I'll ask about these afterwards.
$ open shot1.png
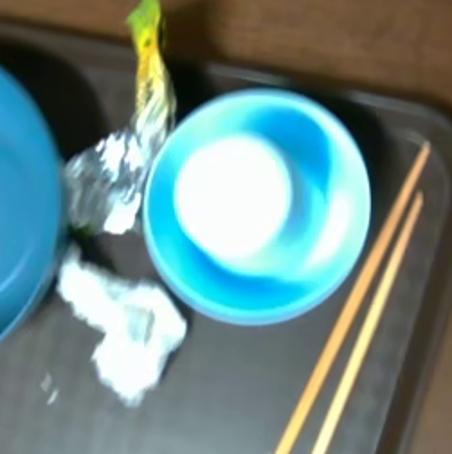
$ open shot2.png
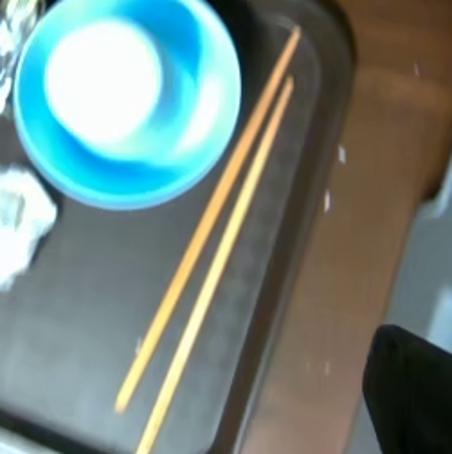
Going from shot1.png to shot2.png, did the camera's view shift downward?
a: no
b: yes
b
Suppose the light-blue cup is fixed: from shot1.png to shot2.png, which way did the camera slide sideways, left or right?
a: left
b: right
b
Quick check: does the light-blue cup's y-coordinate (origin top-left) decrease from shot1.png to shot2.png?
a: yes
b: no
a
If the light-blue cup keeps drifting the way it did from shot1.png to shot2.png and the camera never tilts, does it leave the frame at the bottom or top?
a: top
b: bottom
a
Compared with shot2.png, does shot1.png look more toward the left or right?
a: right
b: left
b
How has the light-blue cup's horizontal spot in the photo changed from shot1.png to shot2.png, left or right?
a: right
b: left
b
